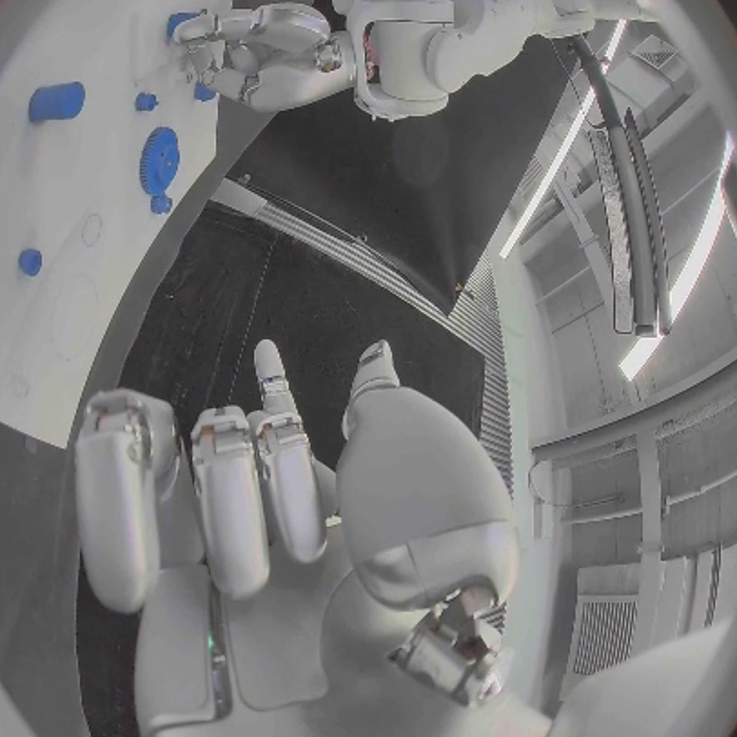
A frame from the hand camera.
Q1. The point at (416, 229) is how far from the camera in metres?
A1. About 1.097 m

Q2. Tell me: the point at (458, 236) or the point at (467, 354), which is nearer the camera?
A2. The point at (458, 236)

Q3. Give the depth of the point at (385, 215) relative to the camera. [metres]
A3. About 1.035 m

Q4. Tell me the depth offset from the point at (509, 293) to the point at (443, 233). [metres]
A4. About -1.029 m

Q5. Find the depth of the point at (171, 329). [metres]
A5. About 0.609 m

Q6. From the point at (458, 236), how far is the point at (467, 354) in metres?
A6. About 0.515 m

